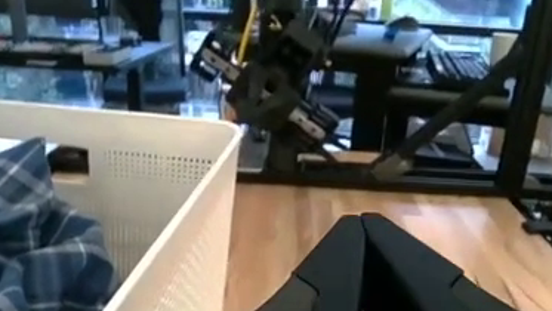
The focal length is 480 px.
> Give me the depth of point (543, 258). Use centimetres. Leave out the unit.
50.4
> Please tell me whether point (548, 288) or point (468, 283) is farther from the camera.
point (548, 288)
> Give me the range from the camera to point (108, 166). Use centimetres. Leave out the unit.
33.7
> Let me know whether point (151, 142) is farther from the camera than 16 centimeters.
yes
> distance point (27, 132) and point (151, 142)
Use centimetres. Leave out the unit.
8.9
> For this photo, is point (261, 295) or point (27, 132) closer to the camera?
point (27, 132)
